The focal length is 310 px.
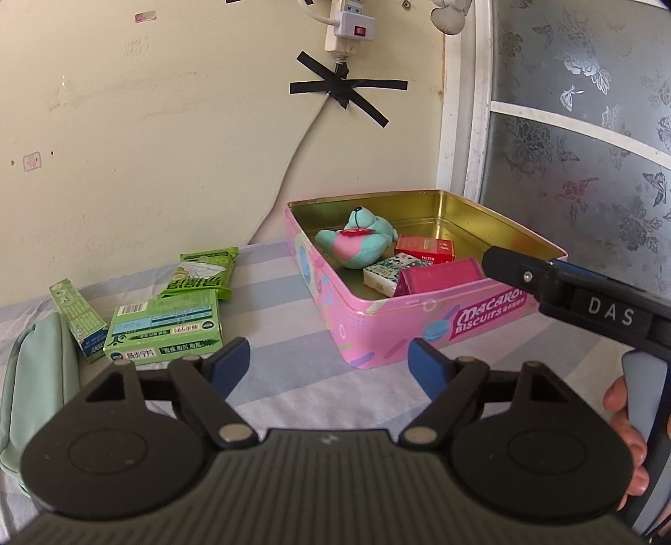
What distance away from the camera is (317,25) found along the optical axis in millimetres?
385

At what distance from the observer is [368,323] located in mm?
240

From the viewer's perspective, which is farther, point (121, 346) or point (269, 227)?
point (269, 227)

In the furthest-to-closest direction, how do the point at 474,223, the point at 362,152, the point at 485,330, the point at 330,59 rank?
the point at 362,152 > the point at 474,223 > the point at 330,59 > the point at 485,330

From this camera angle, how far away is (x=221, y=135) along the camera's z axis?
1.347ft

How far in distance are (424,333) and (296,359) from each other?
0.385 feet

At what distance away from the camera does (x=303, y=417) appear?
220mm

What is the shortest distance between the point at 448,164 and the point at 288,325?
1.636 feet

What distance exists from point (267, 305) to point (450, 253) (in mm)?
256

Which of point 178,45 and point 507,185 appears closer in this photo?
point 178,45

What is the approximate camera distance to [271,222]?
51.1 centimetres

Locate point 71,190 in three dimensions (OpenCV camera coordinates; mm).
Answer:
(-372, -115, 329)

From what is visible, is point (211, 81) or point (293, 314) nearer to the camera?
point (293, 314)

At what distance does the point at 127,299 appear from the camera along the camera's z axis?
360mm

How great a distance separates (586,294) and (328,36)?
489 mm

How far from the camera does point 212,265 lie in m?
0.393

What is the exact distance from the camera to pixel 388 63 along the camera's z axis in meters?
0.469

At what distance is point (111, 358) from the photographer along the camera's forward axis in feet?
0.785

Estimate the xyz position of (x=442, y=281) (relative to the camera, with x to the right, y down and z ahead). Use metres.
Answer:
(0.117, 0.012, 0.305)

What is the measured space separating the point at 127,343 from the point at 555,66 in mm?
731

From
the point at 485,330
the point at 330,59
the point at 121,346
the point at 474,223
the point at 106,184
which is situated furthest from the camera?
the point at 474,223

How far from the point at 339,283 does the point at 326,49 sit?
0.383 meters

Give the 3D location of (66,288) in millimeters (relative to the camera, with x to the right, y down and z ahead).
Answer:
(-366, 26, 325)
